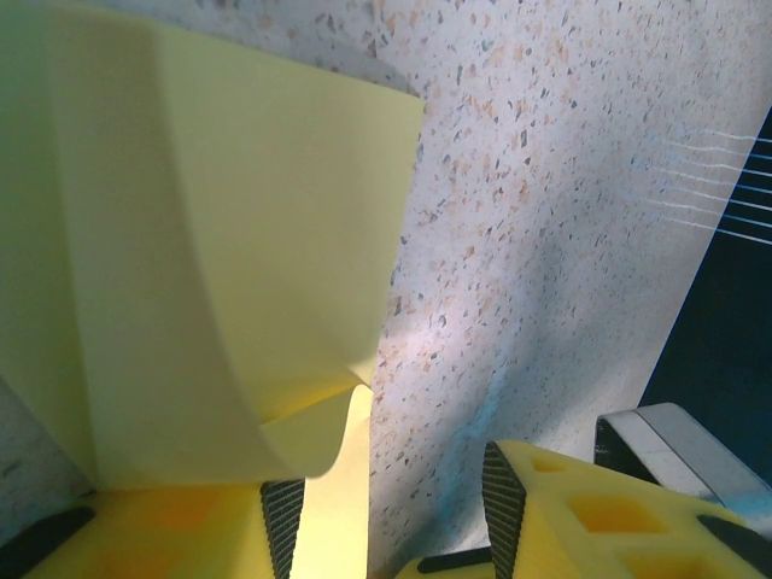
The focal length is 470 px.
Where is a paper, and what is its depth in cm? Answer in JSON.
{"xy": [229, 180], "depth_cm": 6.3}
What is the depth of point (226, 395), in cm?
7.1
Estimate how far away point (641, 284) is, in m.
0.305
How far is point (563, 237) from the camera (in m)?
0.170
